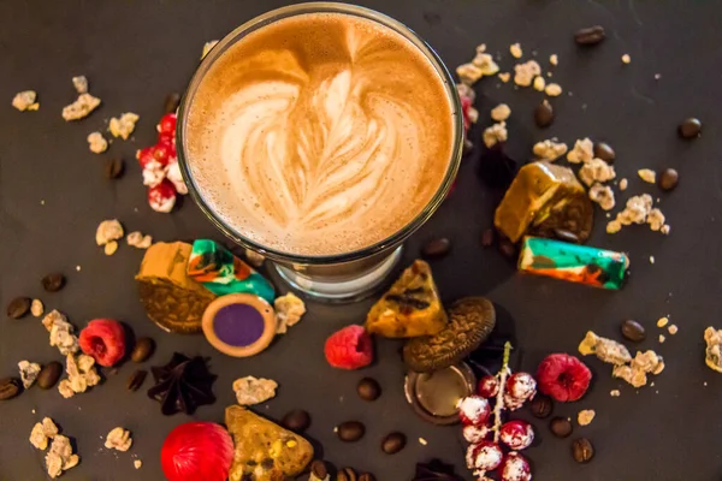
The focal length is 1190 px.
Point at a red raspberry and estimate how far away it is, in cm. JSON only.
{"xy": [563, 378], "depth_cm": 42.4}
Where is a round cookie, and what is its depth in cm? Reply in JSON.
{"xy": [453, 337], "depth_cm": 41.7}
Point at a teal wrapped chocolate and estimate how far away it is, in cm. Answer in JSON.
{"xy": [573, 262], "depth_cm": 42.7}
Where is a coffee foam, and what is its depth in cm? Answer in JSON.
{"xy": [320, 134], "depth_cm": 39.0}
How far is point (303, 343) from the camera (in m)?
0.437
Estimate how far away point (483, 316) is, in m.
0.417
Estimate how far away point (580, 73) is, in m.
0.454
